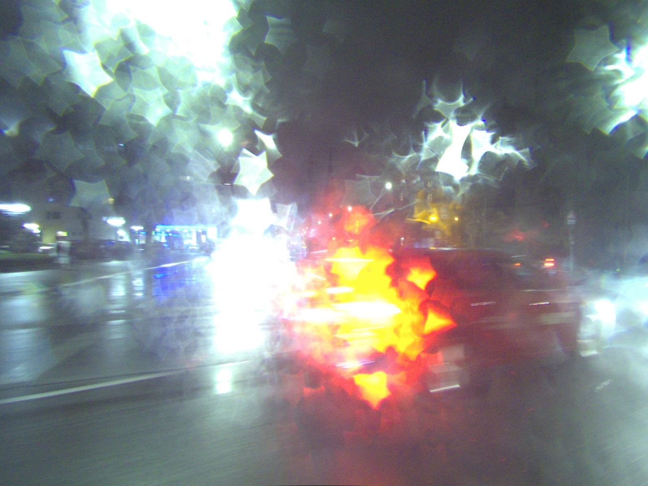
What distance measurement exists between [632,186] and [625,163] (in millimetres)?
3954

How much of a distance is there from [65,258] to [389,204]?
2931 centimetres

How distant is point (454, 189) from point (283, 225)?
536 inches

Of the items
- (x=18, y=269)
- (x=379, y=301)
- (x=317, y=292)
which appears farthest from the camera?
(x=18, y=269)

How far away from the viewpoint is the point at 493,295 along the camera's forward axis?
438 cm

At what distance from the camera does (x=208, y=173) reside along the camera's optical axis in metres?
58.9

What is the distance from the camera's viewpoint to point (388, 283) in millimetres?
3780

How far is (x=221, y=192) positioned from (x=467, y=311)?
175ft

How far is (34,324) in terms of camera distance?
7.71 metres

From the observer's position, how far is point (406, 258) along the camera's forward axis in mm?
4044

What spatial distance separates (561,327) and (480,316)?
1677mm

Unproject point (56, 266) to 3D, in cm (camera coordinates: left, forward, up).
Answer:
(1560, 2317, -132)

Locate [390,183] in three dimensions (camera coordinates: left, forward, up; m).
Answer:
(-4.92, 29.35, 4.23)

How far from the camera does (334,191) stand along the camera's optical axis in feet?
19.8

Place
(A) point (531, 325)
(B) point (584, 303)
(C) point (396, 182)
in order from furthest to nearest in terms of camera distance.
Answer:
(C) point (396, 182), (B) point (584, 303), (A) point (531, 325)

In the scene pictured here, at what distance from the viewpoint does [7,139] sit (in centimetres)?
4411

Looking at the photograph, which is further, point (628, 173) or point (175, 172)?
point (175, 172)

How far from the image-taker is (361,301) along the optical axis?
11.8 ft

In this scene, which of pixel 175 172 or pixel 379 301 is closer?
pixel 379 301

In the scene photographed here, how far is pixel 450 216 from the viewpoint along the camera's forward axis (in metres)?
29.4

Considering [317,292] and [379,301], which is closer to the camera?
[379,301]

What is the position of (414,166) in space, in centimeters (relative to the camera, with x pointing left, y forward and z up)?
(-676, 2965, 546)

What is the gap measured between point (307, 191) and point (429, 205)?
9137 millimetres
